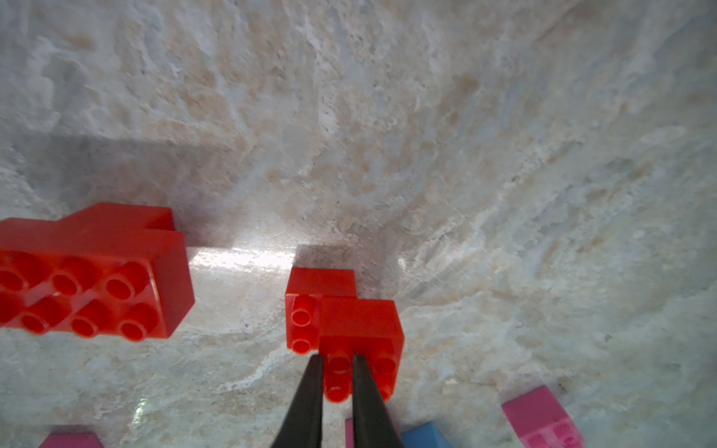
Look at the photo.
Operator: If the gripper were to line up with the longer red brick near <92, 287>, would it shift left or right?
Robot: Left, no doubt.
